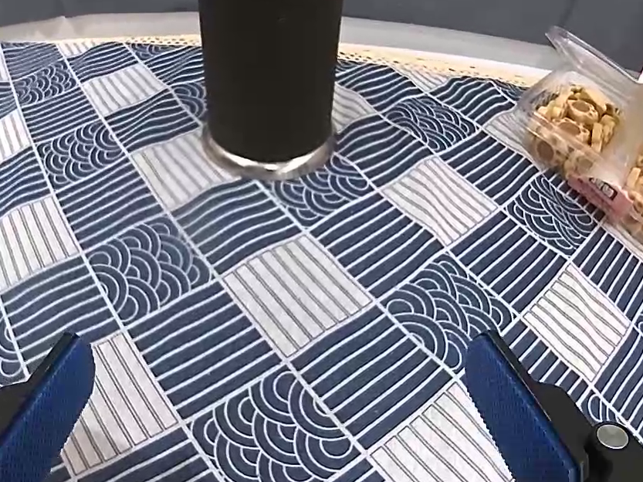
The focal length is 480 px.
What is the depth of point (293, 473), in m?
0.233
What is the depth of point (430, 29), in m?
0.562
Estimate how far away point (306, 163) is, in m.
0.387
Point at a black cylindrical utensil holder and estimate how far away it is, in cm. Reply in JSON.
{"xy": [269, 63], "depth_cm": 31.7}
